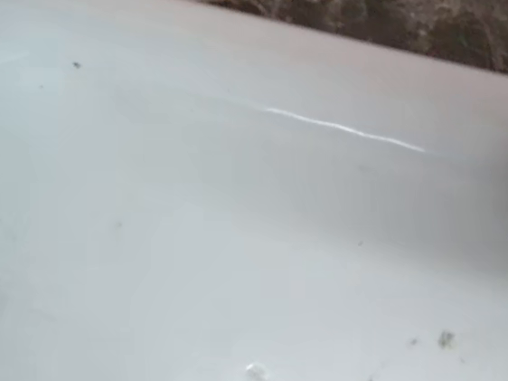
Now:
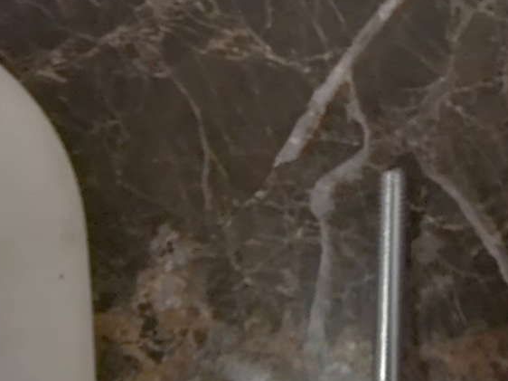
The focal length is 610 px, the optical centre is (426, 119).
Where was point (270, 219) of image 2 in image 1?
out of view
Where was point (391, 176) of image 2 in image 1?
out of view
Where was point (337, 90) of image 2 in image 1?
out of view
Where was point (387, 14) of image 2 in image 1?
out of view
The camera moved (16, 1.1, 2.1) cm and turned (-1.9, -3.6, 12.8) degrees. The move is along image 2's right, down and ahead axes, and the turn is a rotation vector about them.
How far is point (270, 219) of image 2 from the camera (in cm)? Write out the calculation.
In image 1: out of view, so can't triangulate
Depth ≈ 11.9 cm
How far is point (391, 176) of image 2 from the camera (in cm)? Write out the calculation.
In image 1: out of view, so can't triangulate
Depth ≈ 11.2 cm
